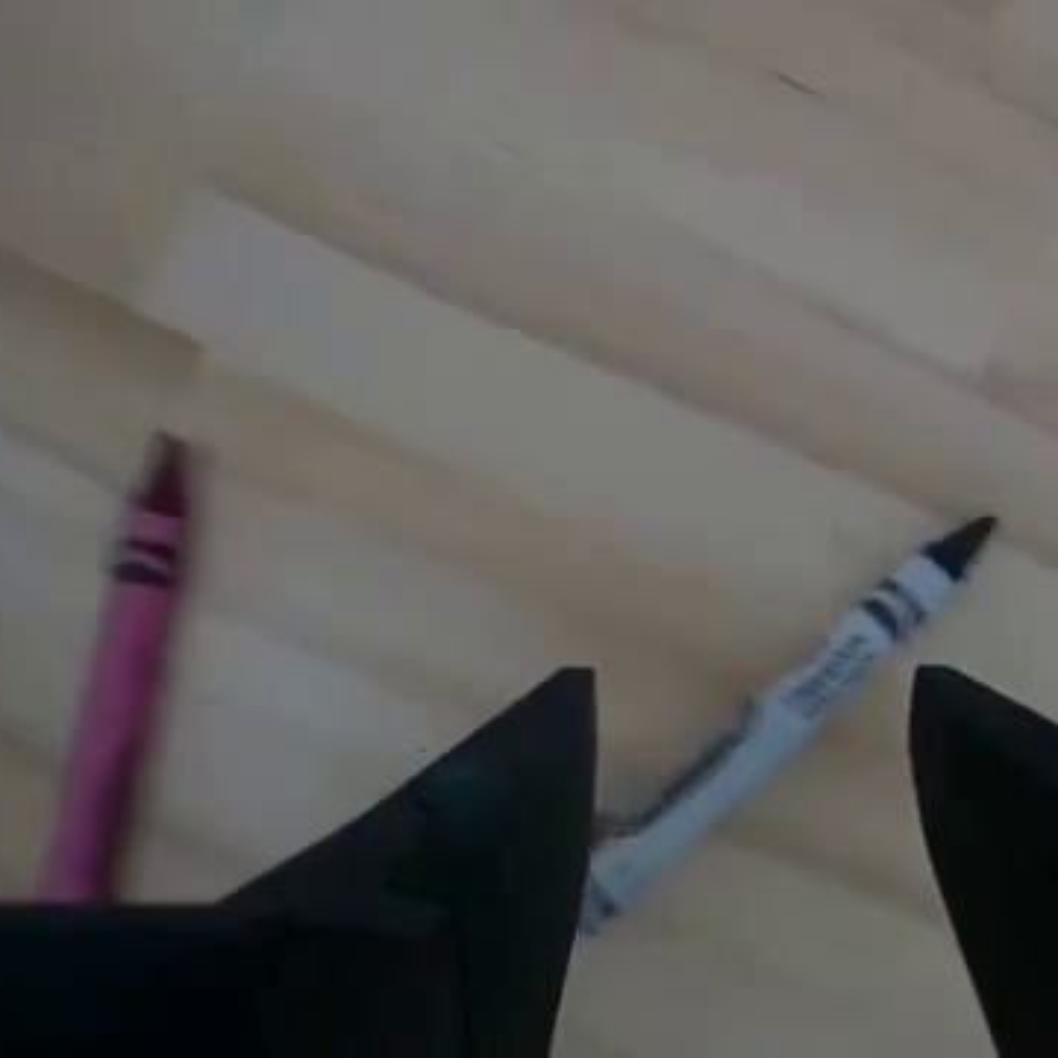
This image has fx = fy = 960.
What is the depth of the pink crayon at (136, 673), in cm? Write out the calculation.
Physical span ≈ 1.1 cm
Edges: (92, 664), (164, 680)
Span in the image = √((164 - 92)² + (680 - 664)²) = 74 px
Depth = focal length · physical span / span in the image = 960 · 1.1 / 74 = 14.3 cm
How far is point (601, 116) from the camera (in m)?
0.16
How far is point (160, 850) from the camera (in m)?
0.14
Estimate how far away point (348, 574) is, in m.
0.15
